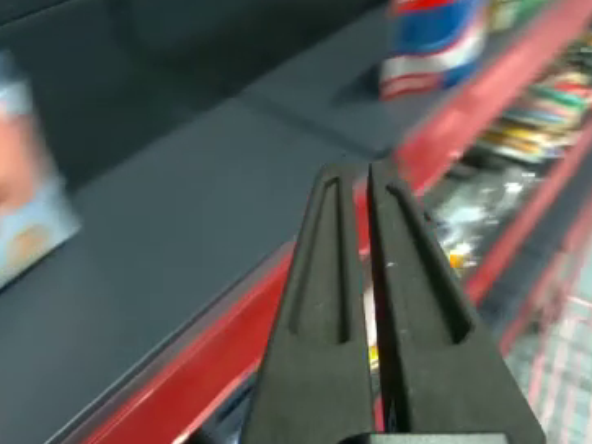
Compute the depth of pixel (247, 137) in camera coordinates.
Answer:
385 millimetres, roughly.
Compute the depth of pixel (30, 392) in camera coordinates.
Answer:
259 millimetres, roughly.
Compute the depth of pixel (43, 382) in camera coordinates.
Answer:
261 millimetres, roughly.
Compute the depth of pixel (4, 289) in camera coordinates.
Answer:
304 millimetres, roughly.
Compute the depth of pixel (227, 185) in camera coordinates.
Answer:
349 millimetres, roughly.
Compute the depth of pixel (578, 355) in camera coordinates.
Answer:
1201 millimetres, roughly.
